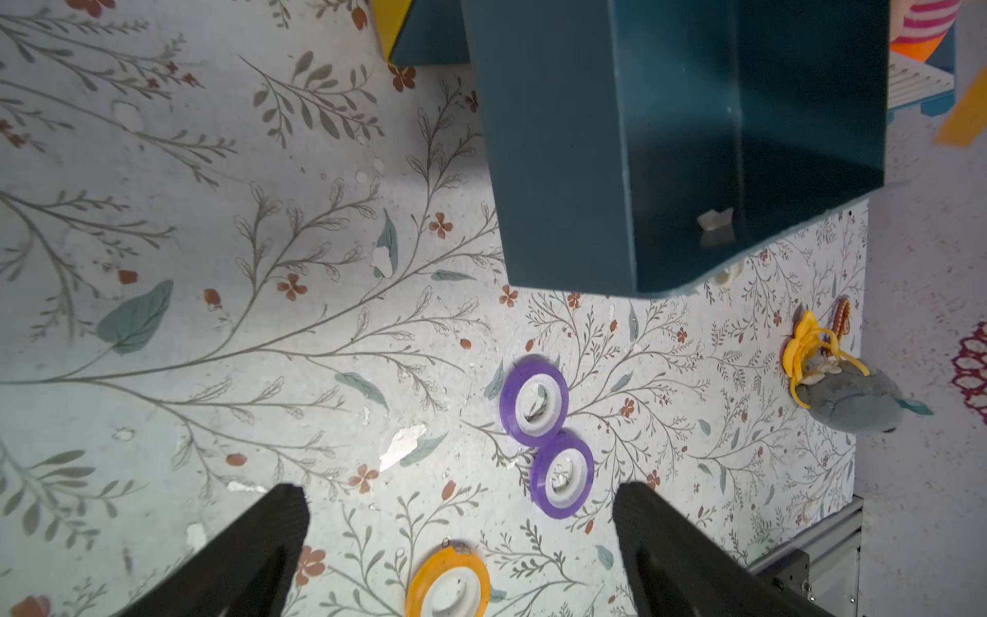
(1) Tell me how much farther the gripper must advance to line up with the purple-rimmed tape roll at pixel (560,497). A rough figure will do. Reply in plain English.
Solution: Around 10 centimeters forward.
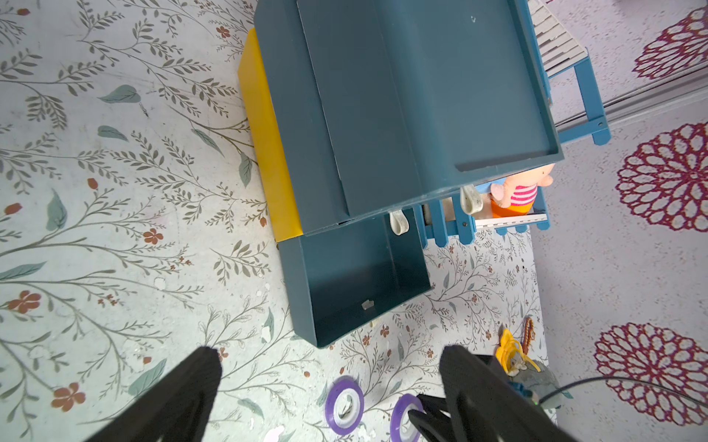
(2) Tell me how much farther the gripper must advance to line up with the purple-rimmed tape roll at pixel (345,389). A rough figure will do. Reply in plain English.
Solution: Around 12 centimeters forward.
